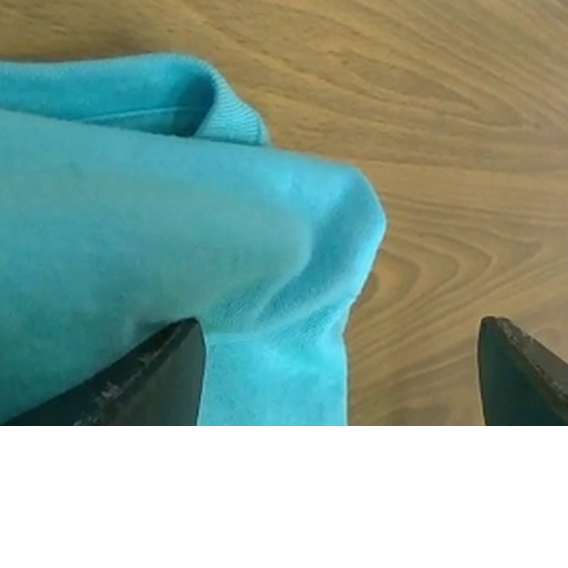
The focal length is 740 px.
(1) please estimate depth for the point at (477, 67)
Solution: Looks like 0.346 m.
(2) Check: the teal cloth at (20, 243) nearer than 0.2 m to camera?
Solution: Yes
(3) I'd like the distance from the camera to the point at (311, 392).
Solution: 0.177 m from the camera.
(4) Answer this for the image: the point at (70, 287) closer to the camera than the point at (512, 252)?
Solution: Yes
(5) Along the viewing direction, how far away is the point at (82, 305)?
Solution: 0.124 m from the camera.
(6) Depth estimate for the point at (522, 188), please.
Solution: It's roughly 0.413 m from the lens.
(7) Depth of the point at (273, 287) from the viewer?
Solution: It's 0.160 m away.
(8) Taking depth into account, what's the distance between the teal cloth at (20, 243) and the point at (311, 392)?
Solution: It comes to 0.086 m.
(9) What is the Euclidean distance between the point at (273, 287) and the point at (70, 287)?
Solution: 0.050 m or so.
